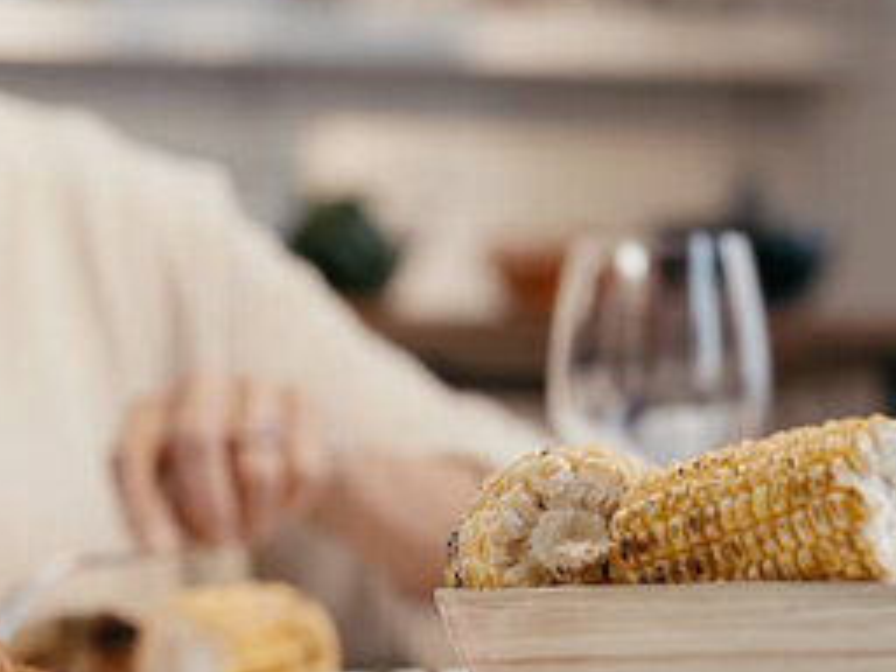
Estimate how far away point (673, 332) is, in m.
1.216
